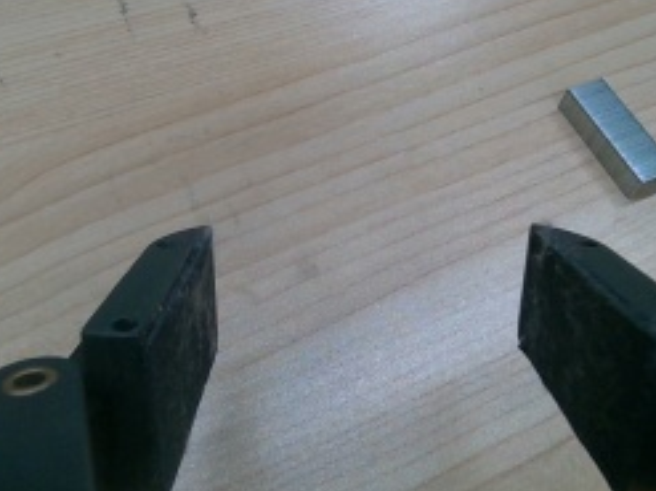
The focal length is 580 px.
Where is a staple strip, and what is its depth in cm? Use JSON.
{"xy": [620, 139], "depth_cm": 15.9}
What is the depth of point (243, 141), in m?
0.17
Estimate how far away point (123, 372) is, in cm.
6.8
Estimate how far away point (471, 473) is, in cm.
12.3
